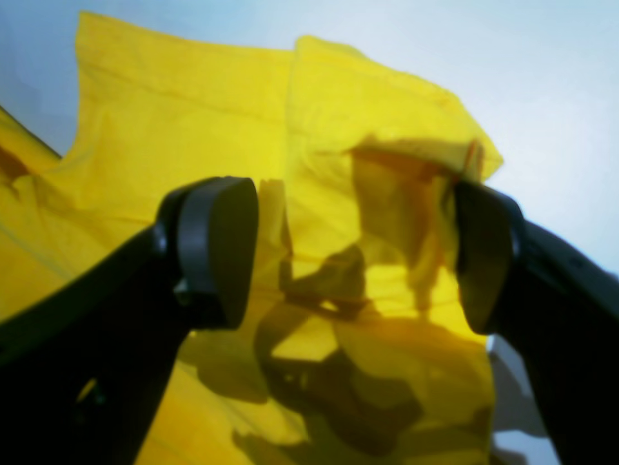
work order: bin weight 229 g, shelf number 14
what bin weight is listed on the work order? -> the listed bin weight is 229 g.
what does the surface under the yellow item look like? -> plain and pale, whitish blue
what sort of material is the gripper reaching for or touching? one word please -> fabric
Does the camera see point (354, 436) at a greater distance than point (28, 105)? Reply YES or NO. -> NO
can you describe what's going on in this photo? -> a rumpled piece of yellow cloth, possibly a t-shirt, lies on a pale, plain surface. two dark gripper fingers reach in from the left and right, spread apart over the cloth. they cast dark shadows on its folds.
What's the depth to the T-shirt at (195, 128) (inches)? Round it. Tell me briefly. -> The T-shirt at (195, 128) sits 5 inches from the camera.
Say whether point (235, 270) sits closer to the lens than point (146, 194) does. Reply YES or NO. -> YES
